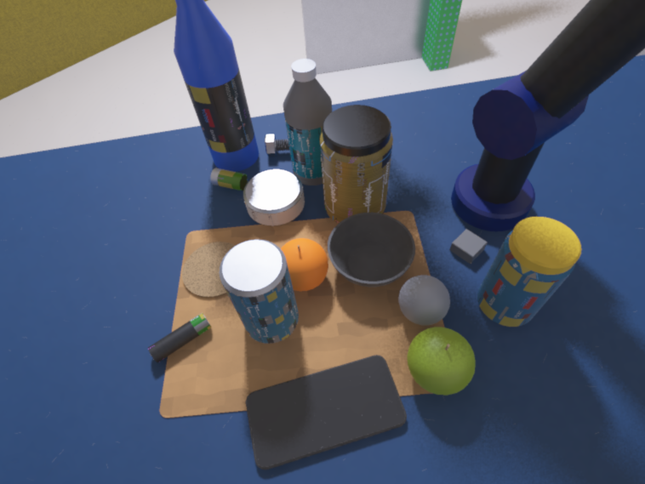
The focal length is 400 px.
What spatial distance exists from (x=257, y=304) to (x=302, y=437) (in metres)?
0.14

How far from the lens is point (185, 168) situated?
65.2cm

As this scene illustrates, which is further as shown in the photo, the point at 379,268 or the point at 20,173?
the point at 20,173

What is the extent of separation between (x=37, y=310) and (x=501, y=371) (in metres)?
0.57

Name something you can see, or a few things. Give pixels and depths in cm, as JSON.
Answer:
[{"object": "can", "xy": [274, 197], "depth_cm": 55.4}, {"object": "bowl", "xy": [371, 249], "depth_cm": 53.1}, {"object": "coaster", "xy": [206, 270], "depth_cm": 52.7}]

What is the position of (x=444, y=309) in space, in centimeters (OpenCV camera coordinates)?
(13.3, 7.3, 43.5)

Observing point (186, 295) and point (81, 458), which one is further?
point (186, 295)

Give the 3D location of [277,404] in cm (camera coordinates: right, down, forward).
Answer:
(-4.7, 17.0, 41.8)

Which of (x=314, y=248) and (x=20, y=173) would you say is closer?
(x=314, y=248)

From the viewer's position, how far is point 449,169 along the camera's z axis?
61.8cm

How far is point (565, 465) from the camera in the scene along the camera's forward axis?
0.38 metres

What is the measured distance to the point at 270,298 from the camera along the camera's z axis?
0.38 meters

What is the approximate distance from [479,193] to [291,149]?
0.873 feet

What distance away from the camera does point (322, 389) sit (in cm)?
42.4

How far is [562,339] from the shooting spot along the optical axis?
1.481 feet

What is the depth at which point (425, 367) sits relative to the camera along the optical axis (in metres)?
0.39

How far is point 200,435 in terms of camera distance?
0.41m

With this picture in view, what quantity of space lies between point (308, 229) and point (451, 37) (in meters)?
2.08
